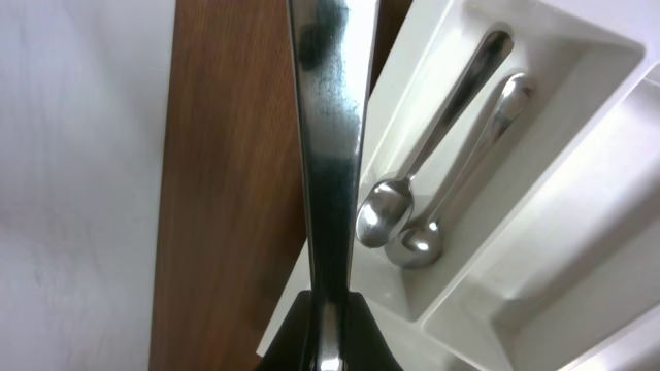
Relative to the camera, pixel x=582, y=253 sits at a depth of 0.253 m.
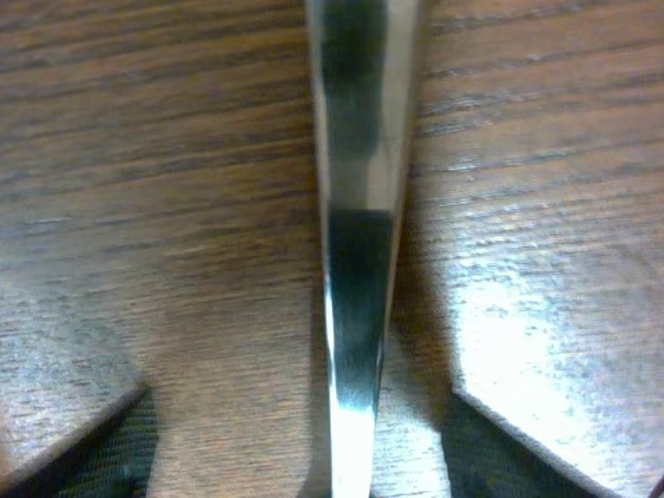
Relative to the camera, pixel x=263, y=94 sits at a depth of 0.069 m.
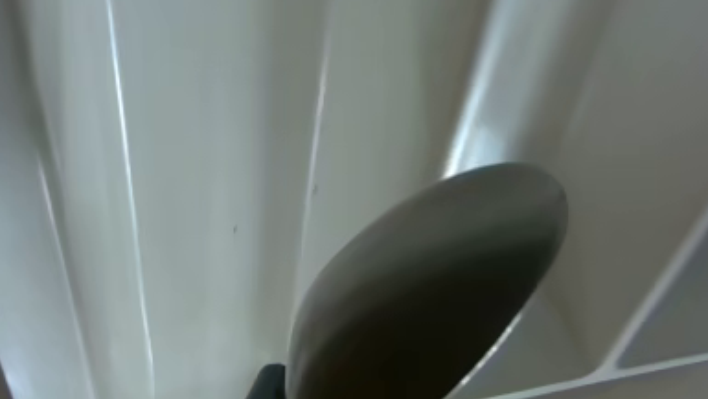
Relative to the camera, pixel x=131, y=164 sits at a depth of 0.151 m.
